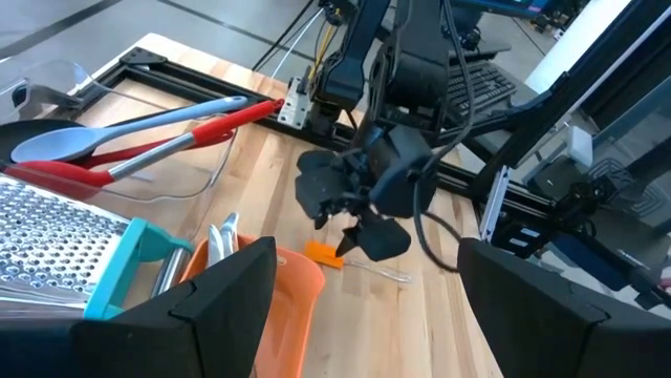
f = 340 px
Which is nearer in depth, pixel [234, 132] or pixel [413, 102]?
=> Pixel [413, 102].
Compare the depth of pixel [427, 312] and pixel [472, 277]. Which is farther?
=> Pixel [427, 312].
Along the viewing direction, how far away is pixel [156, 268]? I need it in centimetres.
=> Roughly 39.6 centimetres.
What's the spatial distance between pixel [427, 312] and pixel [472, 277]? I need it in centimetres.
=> Roughly 44.3 centimetres.
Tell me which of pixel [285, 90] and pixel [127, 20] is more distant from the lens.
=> Pixel [127, 20].
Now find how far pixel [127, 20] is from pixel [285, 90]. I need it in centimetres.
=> Roughly 218.4 centimetres.
